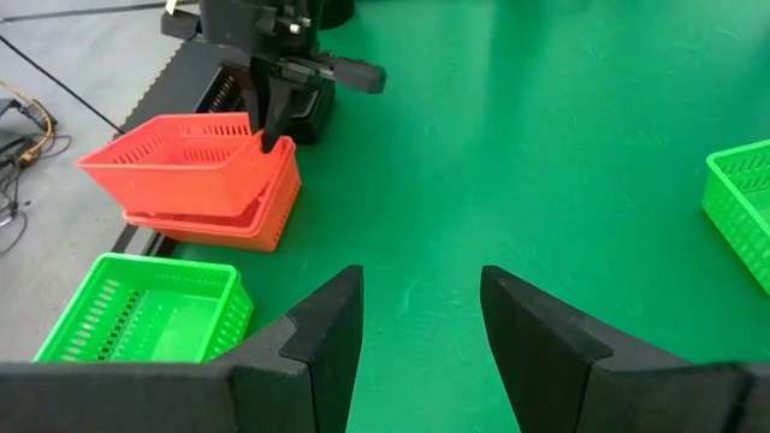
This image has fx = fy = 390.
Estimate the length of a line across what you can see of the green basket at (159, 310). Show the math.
Actual span ≈ 15.5 cm
Edges: (67, 307), (253, 307)
Span in pixels = 253 - 67 = 186 px
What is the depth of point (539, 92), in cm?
44.8
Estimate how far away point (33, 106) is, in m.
2.211
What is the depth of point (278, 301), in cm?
37.2
